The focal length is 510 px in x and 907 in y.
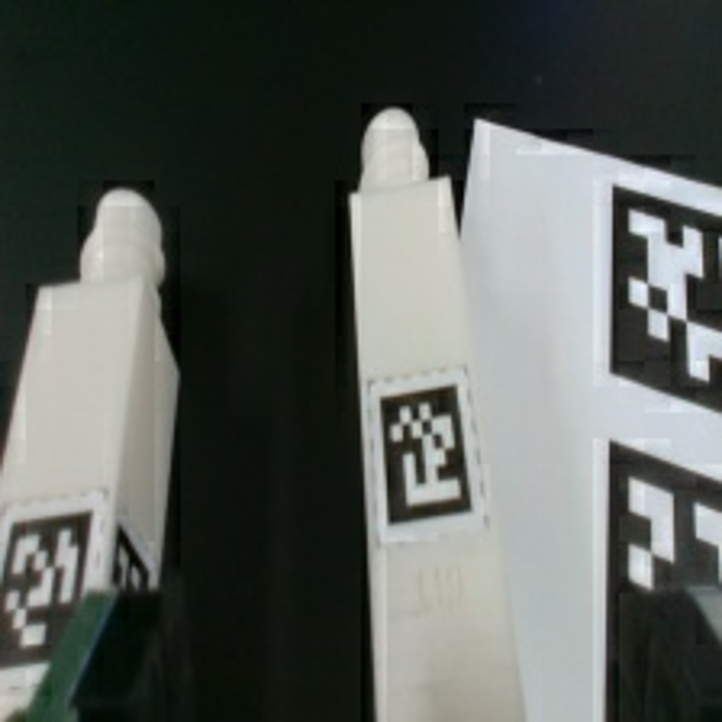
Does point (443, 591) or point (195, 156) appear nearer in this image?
point (443, 591)

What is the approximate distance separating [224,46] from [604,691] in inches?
7.92

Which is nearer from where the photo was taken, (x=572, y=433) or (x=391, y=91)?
(x=572, y=433)

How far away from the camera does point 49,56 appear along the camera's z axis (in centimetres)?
23.0

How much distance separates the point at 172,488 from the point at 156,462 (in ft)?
0.03

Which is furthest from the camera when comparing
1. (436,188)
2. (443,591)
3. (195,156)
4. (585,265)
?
(195,156)

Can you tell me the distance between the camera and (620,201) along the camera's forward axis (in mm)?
188

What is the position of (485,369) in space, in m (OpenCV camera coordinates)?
(0.039, 0.003, 0.167)

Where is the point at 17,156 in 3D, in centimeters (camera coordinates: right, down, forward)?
(-14.3, -4.6, 20.9)

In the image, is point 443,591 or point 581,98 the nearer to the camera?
point 443,591

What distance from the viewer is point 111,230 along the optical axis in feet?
0.53

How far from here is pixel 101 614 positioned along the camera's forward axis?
0.07m

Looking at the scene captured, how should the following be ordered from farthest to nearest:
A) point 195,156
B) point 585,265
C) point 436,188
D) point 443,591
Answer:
point 195,156
point 585,265
point 436,188
point 443,591

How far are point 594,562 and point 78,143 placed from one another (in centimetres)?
21.1

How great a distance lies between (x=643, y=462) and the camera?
0.505 feet

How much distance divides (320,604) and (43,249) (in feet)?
0.44

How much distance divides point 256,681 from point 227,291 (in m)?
0.08

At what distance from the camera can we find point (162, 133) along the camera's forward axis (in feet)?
0.69

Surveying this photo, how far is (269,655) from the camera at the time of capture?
14.0 cm

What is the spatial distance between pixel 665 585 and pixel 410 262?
0.284ft

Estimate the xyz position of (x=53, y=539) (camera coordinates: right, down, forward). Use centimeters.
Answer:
(-7.4, 2.5, 12.1)

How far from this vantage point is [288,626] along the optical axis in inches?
5.60

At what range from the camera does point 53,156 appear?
208mm
